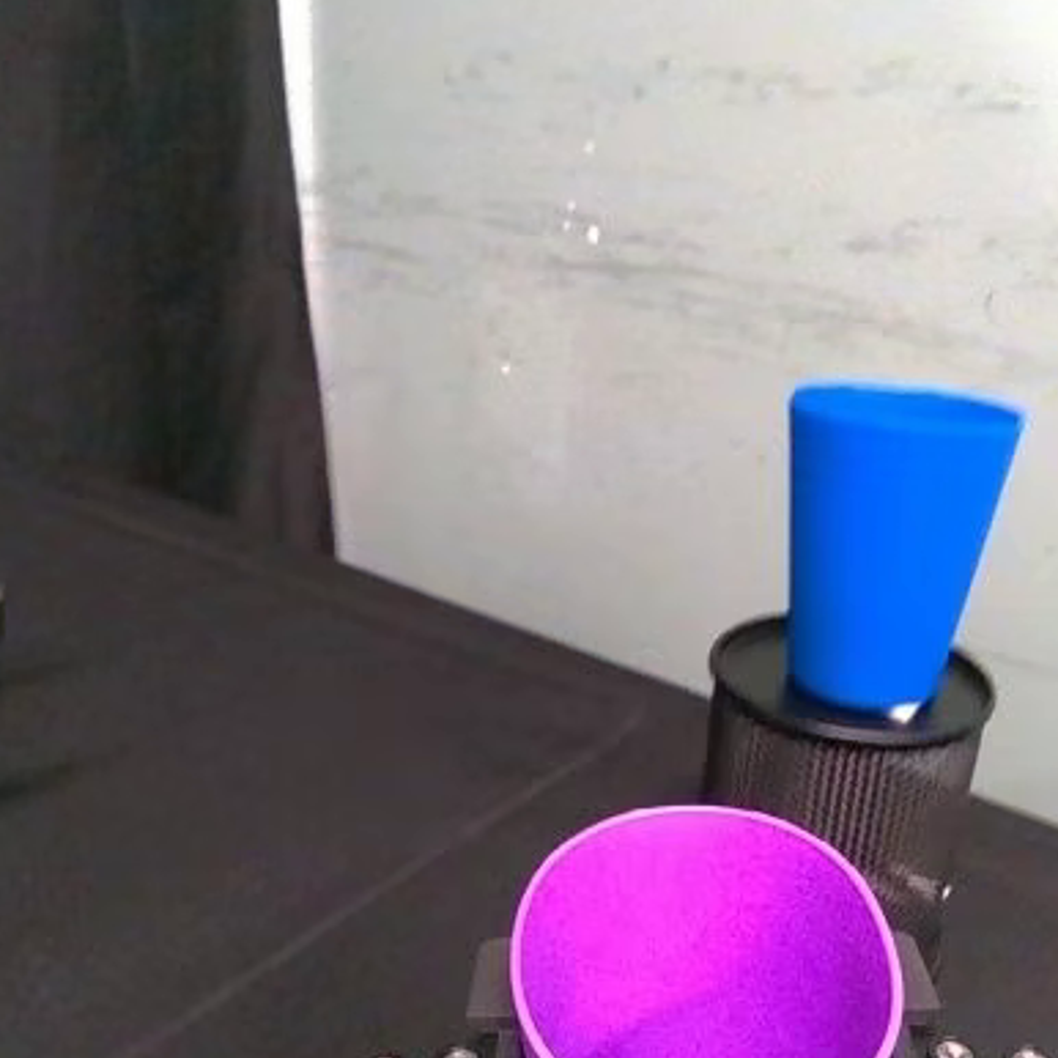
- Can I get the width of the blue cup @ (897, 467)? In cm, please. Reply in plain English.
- It's about 5 centimetres across.
